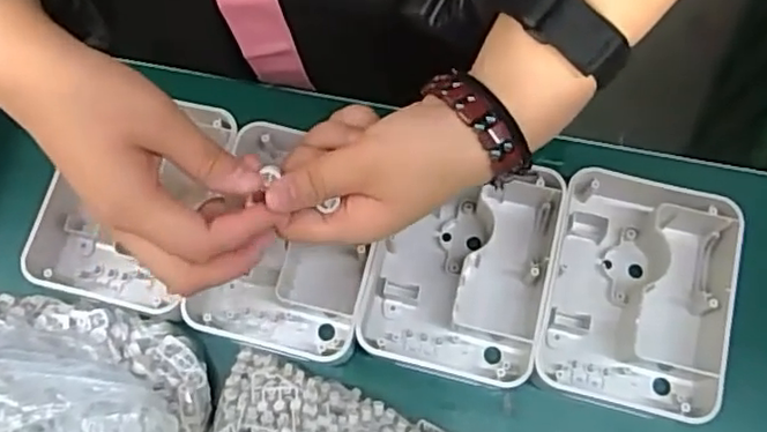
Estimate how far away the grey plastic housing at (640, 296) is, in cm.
41.1
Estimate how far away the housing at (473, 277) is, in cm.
42.3
